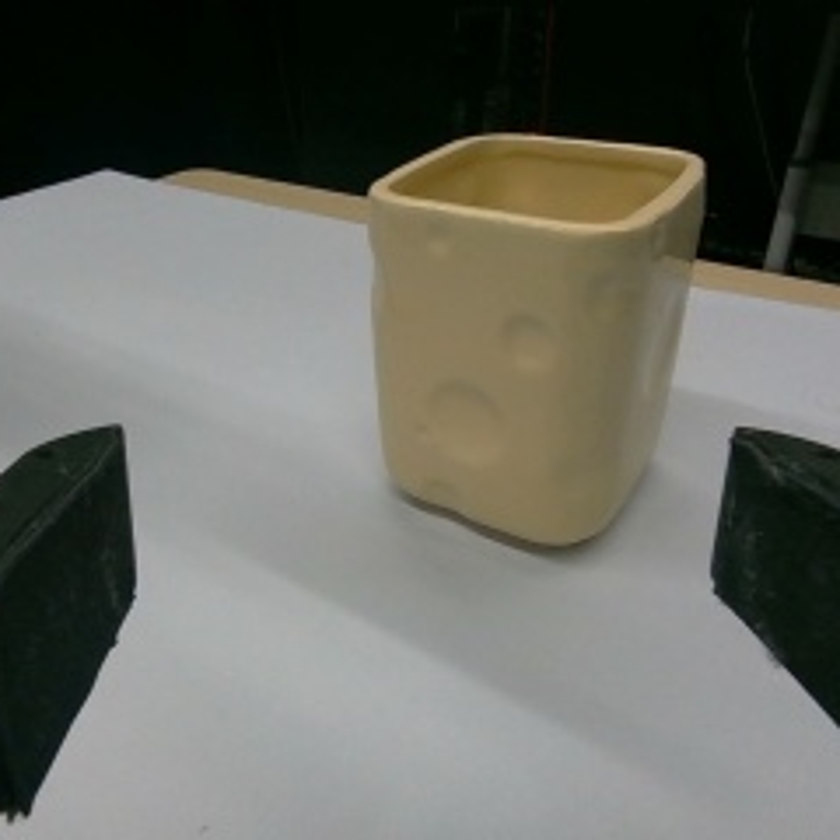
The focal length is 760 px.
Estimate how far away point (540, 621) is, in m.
0.225
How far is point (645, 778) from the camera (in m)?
0.183
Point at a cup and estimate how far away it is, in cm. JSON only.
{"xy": [533, 229], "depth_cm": 18.8}
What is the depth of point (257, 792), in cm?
18.5
